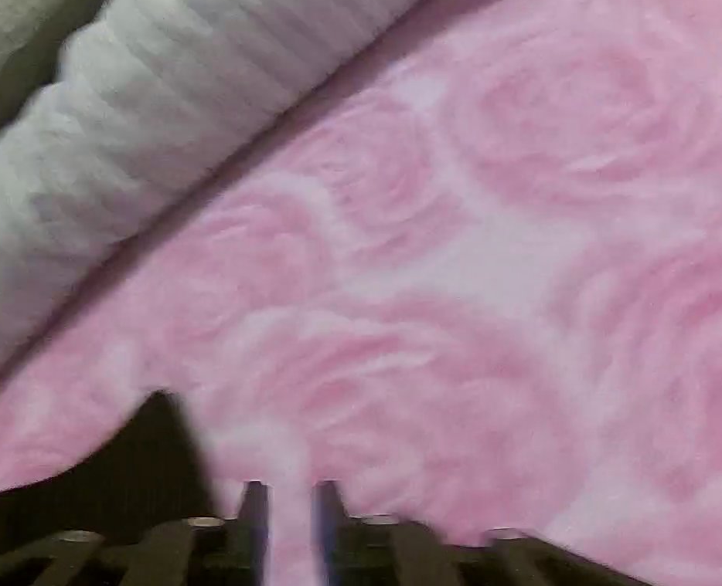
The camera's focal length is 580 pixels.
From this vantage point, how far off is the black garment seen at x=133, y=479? roughly 234 millimetres
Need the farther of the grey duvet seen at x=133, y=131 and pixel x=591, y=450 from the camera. the grey duvet seen at x=133, y=131
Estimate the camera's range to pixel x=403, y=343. roughly 206 millimetres
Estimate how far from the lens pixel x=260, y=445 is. roughly 216 millimetres
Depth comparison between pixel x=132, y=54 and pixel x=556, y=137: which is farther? pixel x=132, y=54
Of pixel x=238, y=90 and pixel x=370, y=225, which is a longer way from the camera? pixel x=238, y=90
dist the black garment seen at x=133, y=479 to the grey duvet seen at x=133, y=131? roughly 172 millimetres
